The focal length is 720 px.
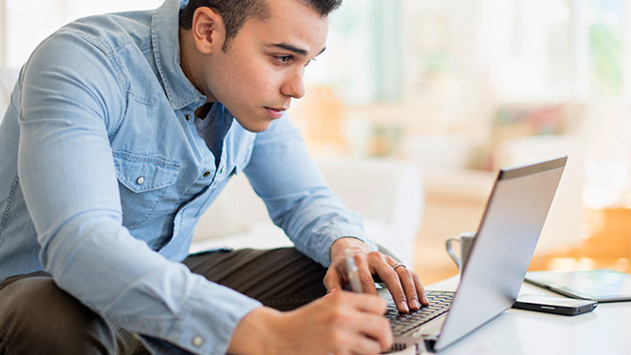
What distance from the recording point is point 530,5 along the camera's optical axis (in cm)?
532

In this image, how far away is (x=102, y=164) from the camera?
2.82 ft

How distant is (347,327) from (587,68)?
4.80 metres

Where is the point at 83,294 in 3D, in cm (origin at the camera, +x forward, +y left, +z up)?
(80, 26, -13)

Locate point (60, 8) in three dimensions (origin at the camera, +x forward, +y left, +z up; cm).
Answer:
(268, 95, 63)

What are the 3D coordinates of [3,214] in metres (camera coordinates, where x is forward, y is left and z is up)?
(1.08, 0.46, -0.06)

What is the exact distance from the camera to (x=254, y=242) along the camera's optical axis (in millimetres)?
2005

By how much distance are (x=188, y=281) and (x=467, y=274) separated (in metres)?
0.29

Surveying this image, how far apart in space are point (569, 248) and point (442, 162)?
81 centimetres

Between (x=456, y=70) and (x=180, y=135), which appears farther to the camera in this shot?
(x=456, y=70)

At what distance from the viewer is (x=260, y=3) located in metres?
1.07

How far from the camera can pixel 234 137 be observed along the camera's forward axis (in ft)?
4.20

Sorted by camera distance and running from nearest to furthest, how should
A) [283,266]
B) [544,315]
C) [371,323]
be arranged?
1. [371,323]
2. [544,315]
3. [283,266]

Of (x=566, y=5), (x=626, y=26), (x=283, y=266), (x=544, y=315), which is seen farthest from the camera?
(x=566, y=5)

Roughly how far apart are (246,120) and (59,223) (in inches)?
15.8

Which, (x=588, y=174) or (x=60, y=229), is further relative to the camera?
(x=588, y=174)

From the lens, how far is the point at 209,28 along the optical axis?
1122 mm

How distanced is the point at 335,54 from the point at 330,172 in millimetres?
4225

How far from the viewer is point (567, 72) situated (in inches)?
202

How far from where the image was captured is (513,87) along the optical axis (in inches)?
192

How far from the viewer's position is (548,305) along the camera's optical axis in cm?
102

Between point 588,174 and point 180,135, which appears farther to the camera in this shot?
point 588,174

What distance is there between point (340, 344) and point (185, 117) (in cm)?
56
